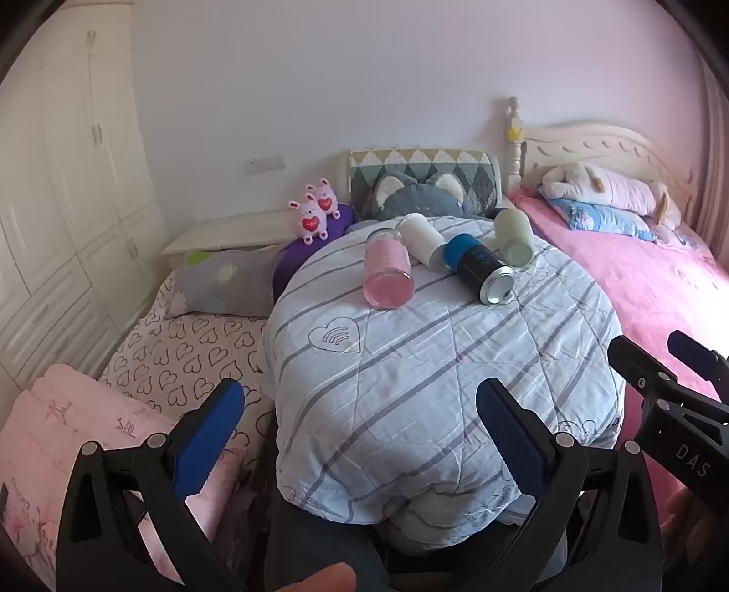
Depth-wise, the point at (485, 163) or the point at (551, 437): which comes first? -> the point at (551, 437)
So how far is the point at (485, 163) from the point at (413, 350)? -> around 44.9 inches
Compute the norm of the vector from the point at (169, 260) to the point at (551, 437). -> around 72.5 inches
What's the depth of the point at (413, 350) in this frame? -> around 12.5 inches
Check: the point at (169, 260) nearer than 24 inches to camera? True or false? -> false
